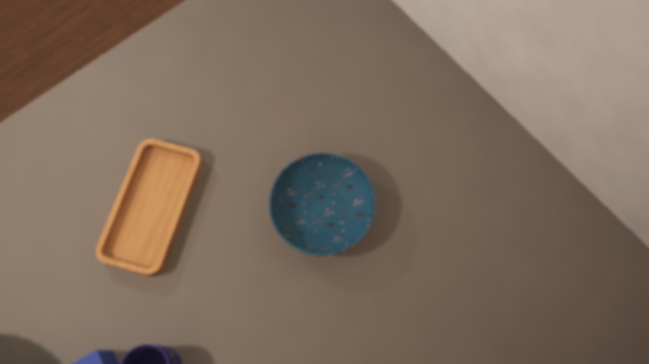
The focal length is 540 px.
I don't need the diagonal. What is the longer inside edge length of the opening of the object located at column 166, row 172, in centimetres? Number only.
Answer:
20.7
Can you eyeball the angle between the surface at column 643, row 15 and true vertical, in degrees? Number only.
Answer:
0
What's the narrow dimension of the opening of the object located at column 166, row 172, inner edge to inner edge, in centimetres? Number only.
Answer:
9.5
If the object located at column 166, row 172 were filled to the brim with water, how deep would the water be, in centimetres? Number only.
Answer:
2.1
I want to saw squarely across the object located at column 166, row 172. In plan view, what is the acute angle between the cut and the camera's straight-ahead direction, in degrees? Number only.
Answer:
74
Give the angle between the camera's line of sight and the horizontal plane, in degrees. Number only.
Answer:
72
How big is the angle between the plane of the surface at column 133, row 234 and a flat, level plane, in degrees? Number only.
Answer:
0
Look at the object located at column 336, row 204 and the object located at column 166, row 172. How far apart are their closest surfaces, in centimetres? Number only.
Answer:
13.9
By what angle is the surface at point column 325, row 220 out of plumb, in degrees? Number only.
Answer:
90
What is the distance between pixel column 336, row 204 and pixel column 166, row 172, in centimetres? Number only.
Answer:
30.5
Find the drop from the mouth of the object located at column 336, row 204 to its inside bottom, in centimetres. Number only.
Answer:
4.4
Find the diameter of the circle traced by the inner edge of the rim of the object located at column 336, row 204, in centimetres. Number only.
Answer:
17.1
